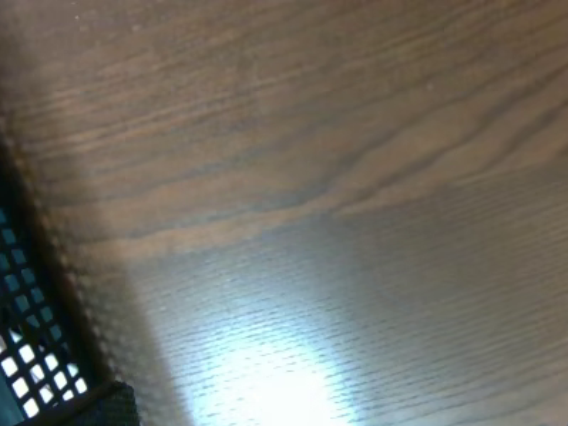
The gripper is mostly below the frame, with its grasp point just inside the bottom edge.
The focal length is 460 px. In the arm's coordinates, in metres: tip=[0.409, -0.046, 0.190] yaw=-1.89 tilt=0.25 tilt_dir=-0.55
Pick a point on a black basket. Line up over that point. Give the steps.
Black basket: at (29, 369)
Going straight down, the gripper lands at: (332, 251)
Offset right in the picture ≈ -0.165 m
Offset up in the picture ≈ -0.056 m
Picture right, in the arm's axes = (cos(yaw), sin(yaw)) = (cos(-1.89), sin(-1.89)) = (-0.314, -0.949)
Picture up, in the arm's axes = (-sin(yaw), cos(yaw)) = (0.949, -0.314)
Move = offset right × picture right + offset up × picture up = -0.165 × (-0.314, -0.949) + (-0.056) × (0.949, -0.314) = (-0.001, 0.174) m
Target = tip + move = (0.409, -0.046) + (-0.001, 0.174) = (0.408, 0.128) m
Length of the move = √((-0.001)² + 0.174²) = 0.174 m
Lined up before moving (within 0.02 m)? 0.174 ≥ 0.02, so no
